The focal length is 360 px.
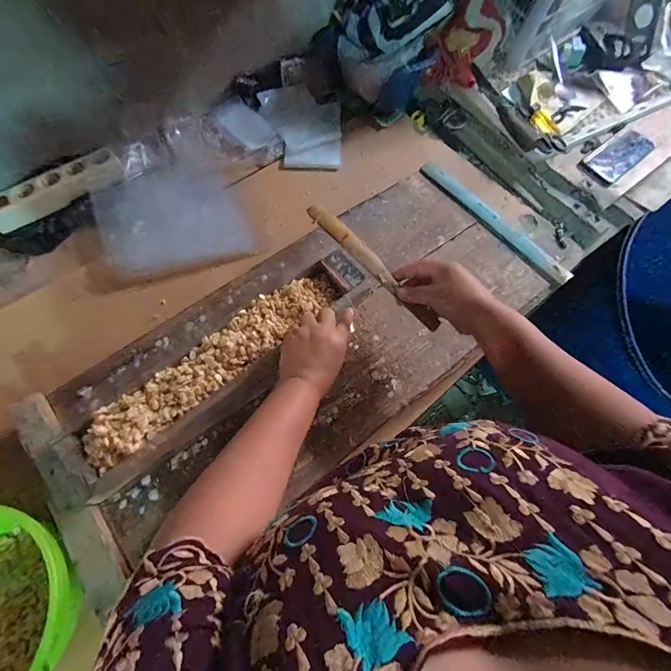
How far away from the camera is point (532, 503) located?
0.652 ft

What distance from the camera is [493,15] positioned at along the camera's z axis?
0.768 m

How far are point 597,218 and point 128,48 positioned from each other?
35.22 inches

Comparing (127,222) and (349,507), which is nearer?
(349,507)

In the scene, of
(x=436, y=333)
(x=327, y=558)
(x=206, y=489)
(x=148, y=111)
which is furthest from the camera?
(x=148, y=111)

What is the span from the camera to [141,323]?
55.0 cm

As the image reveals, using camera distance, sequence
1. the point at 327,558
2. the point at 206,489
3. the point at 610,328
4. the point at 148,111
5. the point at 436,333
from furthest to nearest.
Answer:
the point at 610,328
the point at 148,111
the point at 436,333
the point at 206,489
the point at 327,558

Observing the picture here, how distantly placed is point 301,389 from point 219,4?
0.718 m

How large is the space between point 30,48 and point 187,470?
2.099 feet

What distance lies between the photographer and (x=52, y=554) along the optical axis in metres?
0.358

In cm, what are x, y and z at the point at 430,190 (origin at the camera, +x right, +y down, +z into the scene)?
(16.9, -25.8, 63.3)

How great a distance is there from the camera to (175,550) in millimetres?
237

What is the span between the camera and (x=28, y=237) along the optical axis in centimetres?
60.8

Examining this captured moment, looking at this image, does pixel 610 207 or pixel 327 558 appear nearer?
pixel 327 558

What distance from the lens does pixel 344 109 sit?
77.3cm

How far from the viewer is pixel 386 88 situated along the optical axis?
0.728m

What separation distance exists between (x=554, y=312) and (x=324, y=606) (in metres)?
0.870

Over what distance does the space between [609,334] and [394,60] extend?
724mm

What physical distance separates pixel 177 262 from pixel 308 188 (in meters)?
0.282

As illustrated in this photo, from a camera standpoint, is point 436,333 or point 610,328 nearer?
point 436,333

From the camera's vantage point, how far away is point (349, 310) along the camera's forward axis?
47.9 centimetres

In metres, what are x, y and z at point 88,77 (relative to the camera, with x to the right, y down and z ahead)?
(-0.408, -0.427, 0.588)

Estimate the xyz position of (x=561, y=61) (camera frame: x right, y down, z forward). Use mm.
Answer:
(510, -619, 802)
